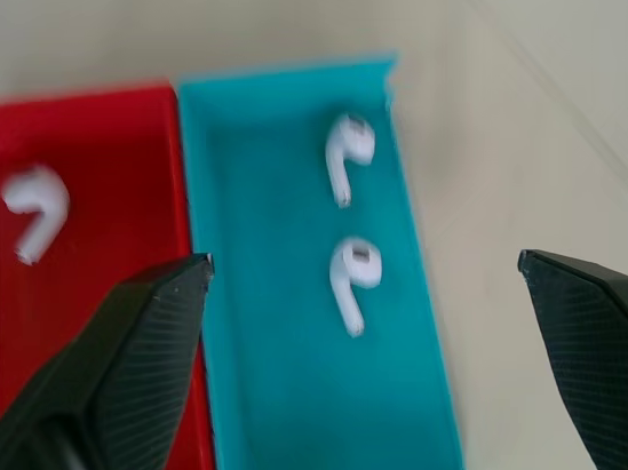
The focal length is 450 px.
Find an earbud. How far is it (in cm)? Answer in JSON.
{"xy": [356, 264], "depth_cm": 16.9}
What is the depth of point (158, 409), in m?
0.071
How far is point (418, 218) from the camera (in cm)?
19.4
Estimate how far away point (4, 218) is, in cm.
18.0
